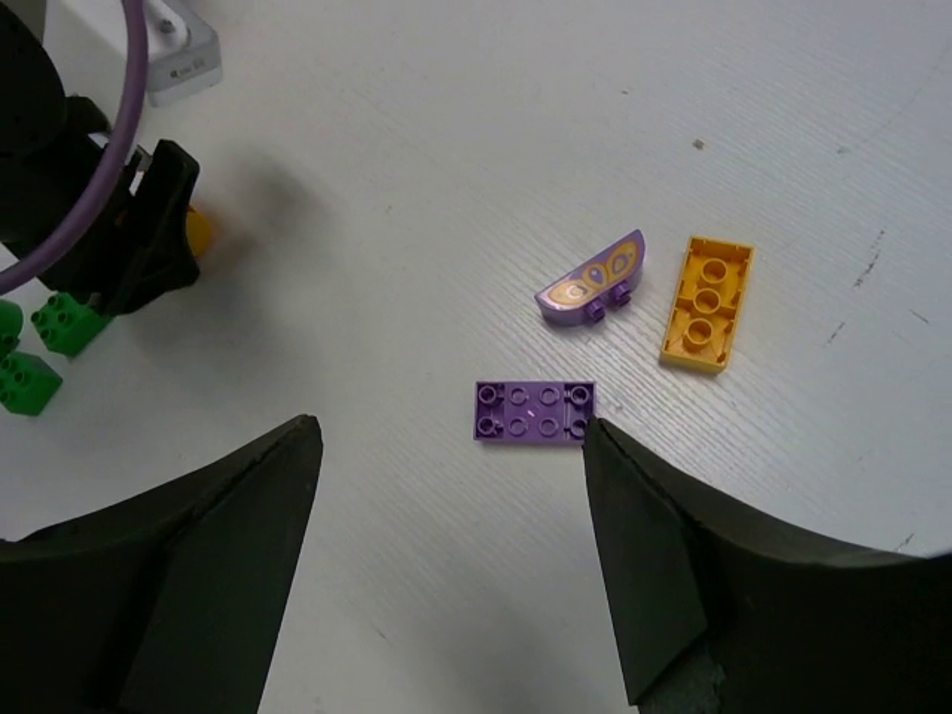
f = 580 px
approach-axis distance from fingertips to the purple brick at x=516, y=412: 3.7 in
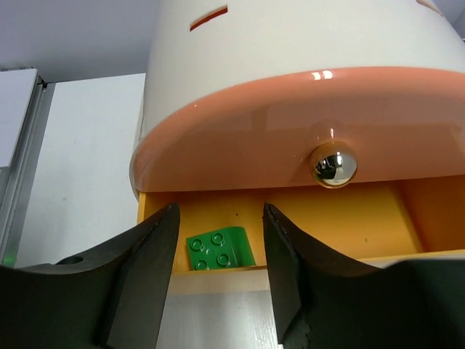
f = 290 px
approach-axis distance from fingertips to the green lego: 0.6 in
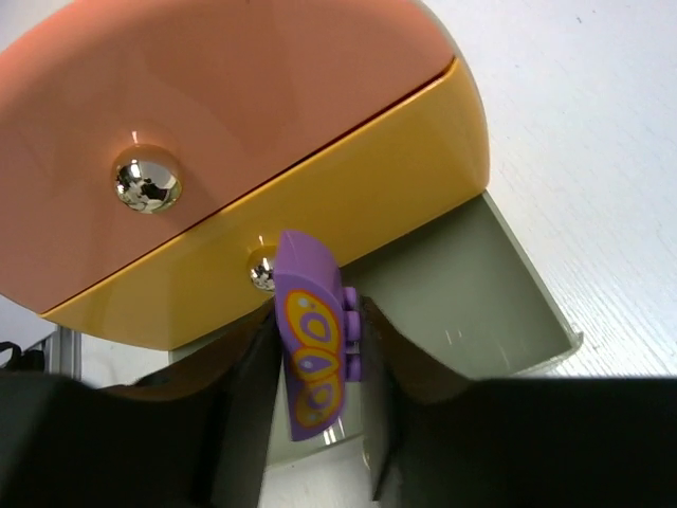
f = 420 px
approach-axis distance from fingertips to the round brass knob at x=146, y=171: 1.0 in
